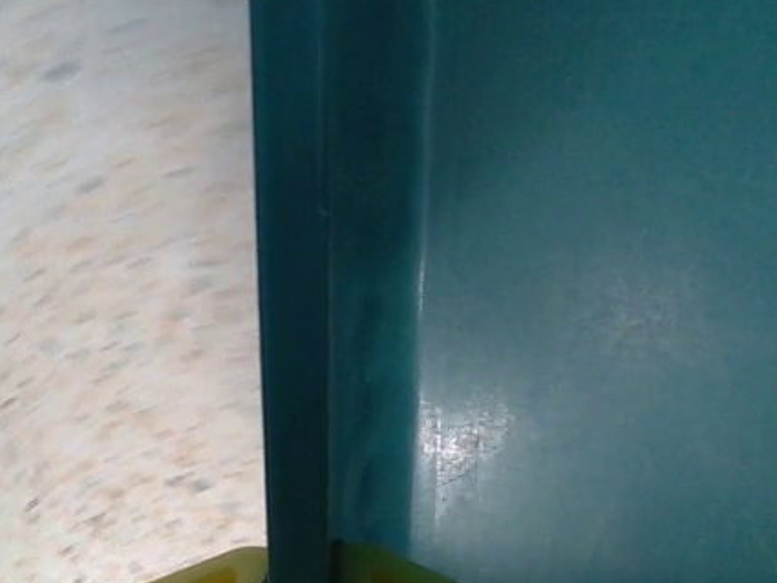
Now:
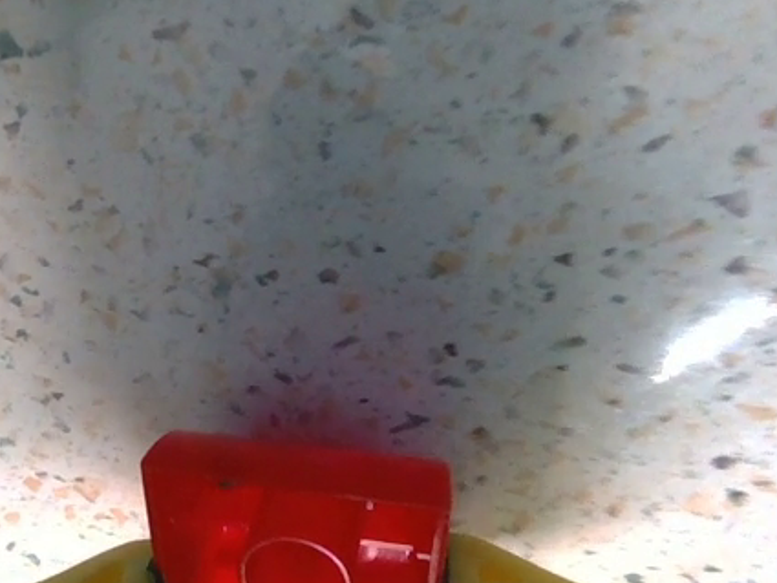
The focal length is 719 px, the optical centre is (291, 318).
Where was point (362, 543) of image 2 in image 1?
moved
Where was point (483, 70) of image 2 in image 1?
out of view
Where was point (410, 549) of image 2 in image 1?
moved
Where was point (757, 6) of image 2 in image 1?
out of view
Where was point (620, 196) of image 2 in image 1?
out of view
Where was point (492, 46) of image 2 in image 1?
out of view
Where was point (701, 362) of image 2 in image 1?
out of view
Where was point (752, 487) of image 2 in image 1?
out of view
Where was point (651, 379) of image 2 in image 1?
out of view
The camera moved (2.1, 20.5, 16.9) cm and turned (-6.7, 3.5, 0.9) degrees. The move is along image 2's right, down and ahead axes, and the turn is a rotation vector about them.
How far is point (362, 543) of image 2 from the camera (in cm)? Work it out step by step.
In image 1: it moved, so can't triangulate
Estimated depth ≈ 7.8 cm
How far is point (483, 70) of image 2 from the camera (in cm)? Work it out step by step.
In image 1: out of view, so can't triangulate
Estimated depth ≈ 7.4 cm
